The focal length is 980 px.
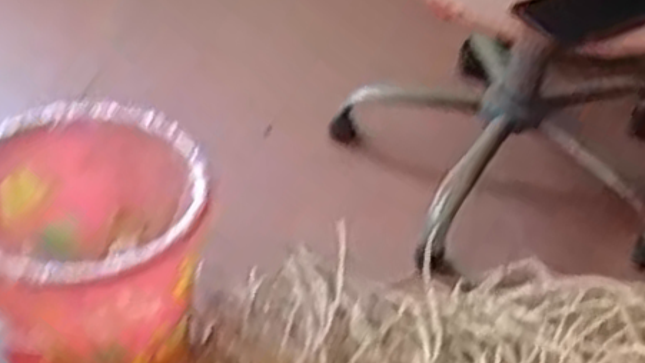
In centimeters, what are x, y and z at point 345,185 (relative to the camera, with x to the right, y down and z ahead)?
(3.1, 0.5, 137.0)

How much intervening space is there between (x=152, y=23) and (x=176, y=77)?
0.482 ft

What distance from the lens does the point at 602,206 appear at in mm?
1256

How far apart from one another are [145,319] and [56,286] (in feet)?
0.368

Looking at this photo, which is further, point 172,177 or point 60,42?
point 60,42

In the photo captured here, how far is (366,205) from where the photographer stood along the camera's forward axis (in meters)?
1.359

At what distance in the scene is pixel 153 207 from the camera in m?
1.037

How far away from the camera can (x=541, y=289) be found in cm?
107.4

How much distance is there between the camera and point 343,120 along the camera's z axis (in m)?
1.362

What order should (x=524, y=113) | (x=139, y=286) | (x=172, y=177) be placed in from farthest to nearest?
(x=524, y=113), (x=172, y=177), (x=139, y=286)

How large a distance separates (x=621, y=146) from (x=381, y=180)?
1.215ft

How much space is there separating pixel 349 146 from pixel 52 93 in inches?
45.18

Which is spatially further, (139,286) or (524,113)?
(524,113)

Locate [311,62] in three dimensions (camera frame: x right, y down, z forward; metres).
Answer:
(-0.026, -0.270, 2.215)

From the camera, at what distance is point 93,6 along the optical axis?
2.221 metres

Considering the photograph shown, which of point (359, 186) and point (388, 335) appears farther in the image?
point (359, 186)

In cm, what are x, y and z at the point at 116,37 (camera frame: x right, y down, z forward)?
(-47.6, -33.2, 225.3)

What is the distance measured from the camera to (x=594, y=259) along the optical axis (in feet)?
4.176

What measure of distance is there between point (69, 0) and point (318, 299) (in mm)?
1423

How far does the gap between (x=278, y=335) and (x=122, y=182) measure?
0.756ft

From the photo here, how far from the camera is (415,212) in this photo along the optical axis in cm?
133.2

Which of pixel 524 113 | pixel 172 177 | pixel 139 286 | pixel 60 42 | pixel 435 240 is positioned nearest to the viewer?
pixel 139 286

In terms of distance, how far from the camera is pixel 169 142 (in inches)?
39.57
